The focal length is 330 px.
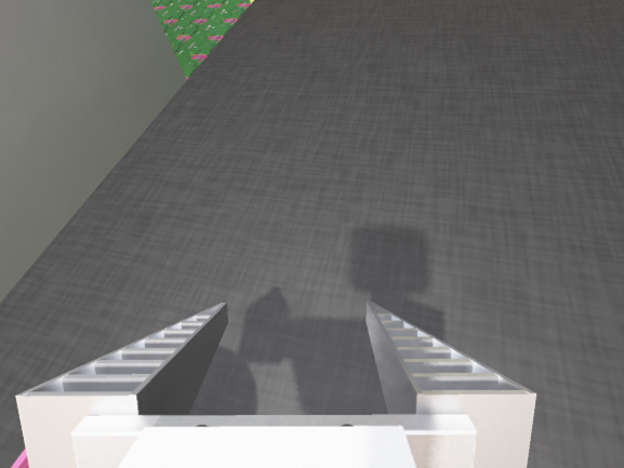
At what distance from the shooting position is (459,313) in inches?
9.59

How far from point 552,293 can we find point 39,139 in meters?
0.752

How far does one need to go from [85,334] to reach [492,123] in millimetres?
446

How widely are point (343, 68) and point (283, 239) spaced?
29.5 cm

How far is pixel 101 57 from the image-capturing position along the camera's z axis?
64.4cm

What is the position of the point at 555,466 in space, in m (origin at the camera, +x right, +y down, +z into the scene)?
(0.140, 0.133, 0.188)

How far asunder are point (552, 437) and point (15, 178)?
74.7cm

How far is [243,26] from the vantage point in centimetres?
58.2

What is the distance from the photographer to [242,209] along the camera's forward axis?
1.089ft

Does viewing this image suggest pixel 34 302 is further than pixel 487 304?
Yes

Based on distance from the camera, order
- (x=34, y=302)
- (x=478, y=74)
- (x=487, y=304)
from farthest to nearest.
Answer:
(x=478, y=74)
(x=34, y=302)
(x=487, y=304)

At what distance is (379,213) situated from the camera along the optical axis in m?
0.306

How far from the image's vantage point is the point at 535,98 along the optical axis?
368 millimetres

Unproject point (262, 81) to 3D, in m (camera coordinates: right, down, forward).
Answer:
(-0.072, -0.221, 0.466)

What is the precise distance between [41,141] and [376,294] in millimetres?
637

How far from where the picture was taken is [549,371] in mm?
215

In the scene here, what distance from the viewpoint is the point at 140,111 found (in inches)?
29.73

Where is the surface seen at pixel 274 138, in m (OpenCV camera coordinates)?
(-0.045, -0.115, 0.389)

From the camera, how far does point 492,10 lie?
49.9 cm

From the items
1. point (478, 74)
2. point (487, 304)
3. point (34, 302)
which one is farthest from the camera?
point (478, 74)

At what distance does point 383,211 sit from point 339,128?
0.444ft
